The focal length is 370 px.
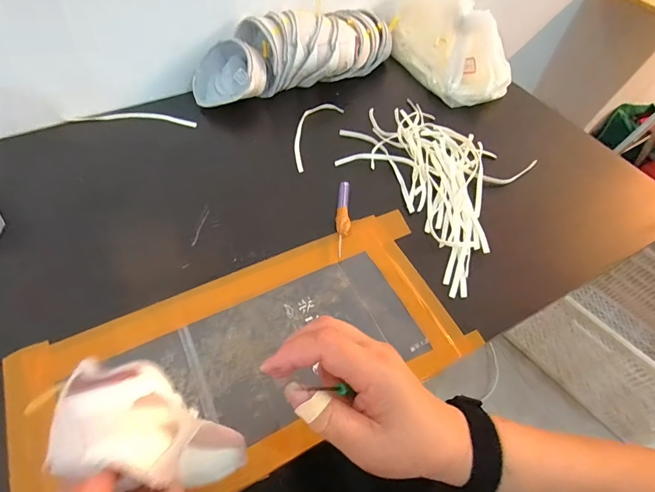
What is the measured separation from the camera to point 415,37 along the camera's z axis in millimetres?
752

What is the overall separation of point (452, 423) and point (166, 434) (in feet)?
0.619

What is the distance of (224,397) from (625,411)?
1186 millimetres

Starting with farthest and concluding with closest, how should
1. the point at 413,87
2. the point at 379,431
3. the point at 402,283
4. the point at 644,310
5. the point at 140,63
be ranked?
1. the point at 644,310
2. the point at 413,87
3. the point at 140,63
4. the point at 402,283
5. the point at 379,431

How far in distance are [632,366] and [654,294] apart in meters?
0.438

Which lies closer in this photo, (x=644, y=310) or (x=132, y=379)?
(x=132, y=379)

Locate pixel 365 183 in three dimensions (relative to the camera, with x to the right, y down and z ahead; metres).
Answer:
(0.056, -0.091, 0.546)

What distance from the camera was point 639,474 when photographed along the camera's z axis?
266mm

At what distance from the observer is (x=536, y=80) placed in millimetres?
1187

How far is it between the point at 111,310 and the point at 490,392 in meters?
1.047

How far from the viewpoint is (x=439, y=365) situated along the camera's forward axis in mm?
394

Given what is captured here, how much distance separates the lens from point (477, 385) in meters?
1.103

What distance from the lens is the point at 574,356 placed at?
3.684 feet

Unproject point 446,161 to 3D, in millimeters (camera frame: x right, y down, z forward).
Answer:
(178, -126, 560)

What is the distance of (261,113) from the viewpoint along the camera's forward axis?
2.125ft

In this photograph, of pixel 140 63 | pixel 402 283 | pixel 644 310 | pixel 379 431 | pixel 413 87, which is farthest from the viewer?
pixel 644 310

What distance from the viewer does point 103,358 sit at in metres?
0.377

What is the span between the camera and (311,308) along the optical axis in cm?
42.2

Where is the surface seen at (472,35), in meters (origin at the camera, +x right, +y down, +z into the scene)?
(0.253, -0.365, 0.651)

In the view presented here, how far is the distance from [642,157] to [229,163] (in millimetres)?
1921

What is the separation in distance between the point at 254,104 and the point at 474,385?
0.969 metres

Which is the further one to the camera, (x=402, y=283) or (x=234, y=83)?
(x=234, y=83)

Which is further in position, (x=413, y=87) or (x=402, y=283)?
(x=413, y=87)
